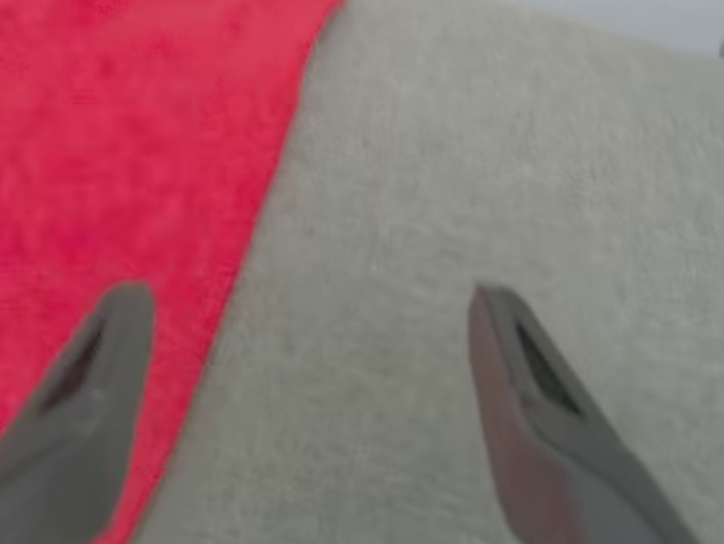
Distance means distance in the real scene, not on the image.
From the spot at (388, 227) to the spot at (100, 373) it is 17.0 cm.
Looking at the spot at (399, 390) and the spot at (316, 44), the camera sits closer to the spot at (399, 390).
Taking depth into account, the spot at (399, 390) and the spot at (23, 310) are 10.8 cm apart.
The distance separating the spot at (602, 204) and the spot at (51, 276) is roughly 17.8 cm.
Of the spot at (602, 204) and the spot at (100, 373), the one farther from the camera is the spot at (602, 204).
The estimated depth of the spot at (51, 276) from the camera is 23.0 cm.
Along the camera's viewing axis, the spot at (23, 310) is 22.4 cm out.
